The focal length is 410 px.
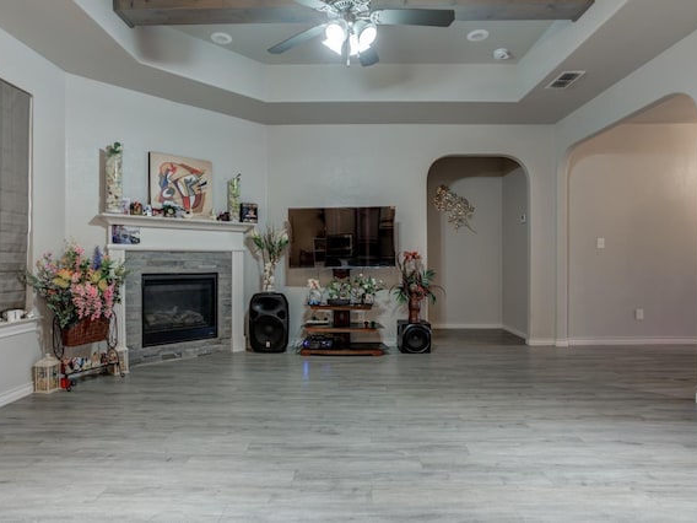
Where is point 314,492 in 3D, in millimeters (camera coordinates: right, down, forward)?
(-150, 1017, 1796)

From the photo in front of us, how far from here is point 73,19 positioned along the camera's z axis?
9.16 ft

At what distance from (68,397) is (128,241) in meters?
1.50

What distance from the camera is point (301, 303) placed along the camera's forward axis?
16.3ft

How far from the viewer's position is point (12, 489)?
180 centimetres

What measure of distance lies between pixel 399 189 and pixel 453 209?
1.55 metres

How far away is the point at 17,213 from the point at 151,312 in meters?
1.52

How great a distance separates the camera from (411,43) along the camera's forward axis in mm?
3889

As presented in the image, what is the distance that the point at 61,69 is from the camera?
11.6 feet

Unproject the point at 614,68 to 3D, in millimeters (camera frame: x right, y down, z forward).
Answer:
(2265, -1651, 3542)

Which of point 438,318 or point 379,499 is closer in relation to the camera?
point 379,499

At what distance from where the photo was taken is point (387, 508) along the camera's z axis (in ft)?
5.53

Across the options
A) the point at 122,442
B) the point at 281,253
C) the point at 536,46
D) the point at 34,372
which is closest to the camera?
the point at 122,442

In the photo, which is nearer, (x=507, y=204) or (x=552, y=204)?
(x=552, y=204)

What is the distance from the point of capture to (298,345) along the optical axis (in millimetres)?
4703

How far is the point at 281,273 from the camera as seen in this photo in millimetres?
4979

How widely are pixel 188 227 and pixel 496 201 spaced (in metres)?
4.40

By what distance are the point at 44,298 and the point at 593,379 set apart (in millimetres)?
4636

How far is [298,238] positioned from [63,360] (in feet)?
8.20

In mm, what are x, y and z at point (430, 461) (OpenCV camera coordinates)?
(412, 1011, 2084)

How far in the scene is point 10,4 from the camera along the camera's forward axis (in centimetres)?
261

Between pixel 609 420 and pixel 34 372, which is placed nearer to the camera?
pixel 609 420

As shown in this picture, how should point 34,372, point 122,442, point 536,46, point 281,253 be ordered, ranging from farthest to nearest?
point 281,253 → point 536,46 → point 34,372 → point 122,442
